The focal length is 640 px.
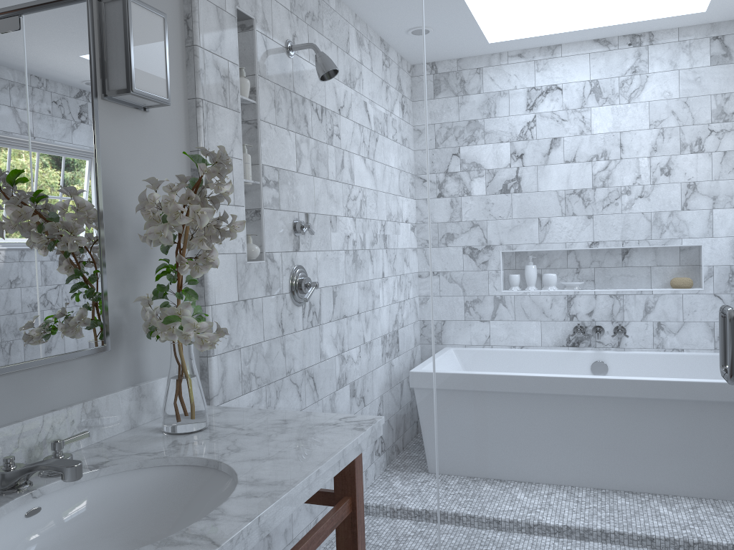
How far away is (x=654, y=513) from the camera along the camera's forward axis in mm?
3993

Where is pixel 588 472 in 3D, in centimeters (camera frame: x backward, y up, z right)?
(-438, -136, 152)

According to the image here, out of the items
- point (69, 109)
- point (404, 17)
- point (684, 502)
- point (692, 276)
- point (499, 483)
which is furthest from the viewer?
point (404, 17)

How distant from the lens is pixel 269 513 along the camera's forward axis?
1.14 m

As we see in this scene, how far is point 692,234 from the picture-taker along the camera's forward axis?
540cm

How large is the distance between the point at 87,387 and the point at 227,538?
2.45ft

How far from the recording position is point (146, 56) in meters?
1.68

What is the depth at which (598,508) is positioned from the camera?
4.09 metres

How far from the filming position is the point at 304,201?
540cm

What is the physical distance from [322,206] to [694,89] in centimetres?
357

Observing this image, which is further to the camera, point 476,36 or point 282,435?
point 476,36

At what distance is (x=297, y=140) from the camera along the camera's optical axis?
18.4 ft

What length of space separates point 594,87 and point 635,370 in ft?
9.09

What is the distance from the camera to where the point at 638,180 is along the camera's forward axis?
18.7 ft

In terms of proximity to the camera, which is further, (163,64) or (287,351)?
(287,351)

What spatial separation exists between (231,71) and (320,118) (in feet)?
2.85

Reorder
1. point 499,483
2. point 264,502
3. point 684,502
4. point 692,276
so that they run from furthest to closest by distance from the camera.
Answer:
point 692,276 > point 499,483 > point 684,502 > point 264,502

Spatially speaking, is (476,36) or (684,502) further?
(476,36)

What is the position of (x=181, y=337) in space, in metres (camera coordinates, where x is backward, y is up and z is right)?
(-1.53, -0.15, -0.45)

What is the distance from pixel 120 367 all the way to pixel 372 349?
145 inches

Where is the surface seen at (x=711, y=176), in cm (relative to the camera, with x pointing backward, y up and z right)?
(-553, 86, 299)

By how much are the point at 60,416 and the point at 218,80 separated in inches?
182

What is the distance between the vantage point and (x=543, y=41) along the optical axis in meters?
6.37
